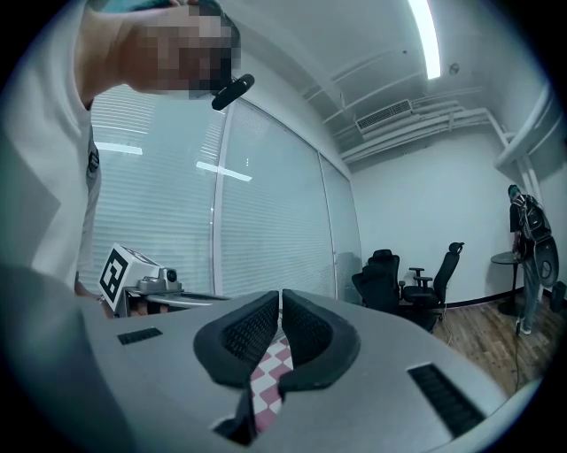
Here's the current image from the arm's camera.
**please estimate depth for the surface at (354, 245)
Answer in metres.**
Looks like 1.924 metres.

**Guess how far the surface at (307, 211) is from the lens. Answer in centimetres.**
It's roughly 113.9 centimetres from the lens.

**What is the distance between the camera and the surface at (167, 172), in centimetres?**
46.3 centimetres, roughly.

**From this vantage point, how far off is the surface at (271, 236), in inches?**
Looks like 31.8 inches.

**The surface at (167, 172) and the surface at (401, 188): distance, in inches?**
Roughly 117.9 inches in a straight line.

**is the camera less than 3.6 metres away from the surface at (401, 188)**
Yes.

